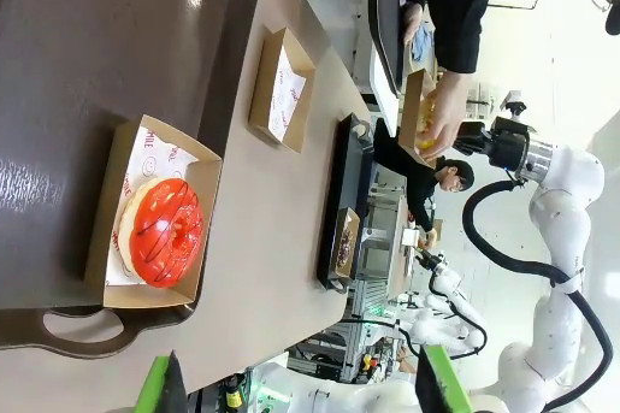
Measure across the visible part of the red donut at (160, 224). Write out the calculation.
True size ≈ 9.1 cm
Edge pixels: (160, 178), (160, 287)
Size in the image = 287 - 178 = 109 px
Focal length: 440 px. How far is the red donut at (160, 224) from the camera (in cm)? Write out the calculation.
Distance from the camera = focal length × true size / size in the image = 440 × 9.1 / 109 = 36.7 cm
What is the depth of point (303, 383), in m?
1.048
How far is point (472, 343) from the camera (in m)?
2.477
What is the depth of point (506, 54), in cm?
390.9
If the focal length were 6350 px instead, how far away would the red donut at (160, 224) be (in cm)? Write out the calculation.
Distance from the camera = focal length × true size / size in the image = 6350 × 9.1 / 109 = 530.1 cm
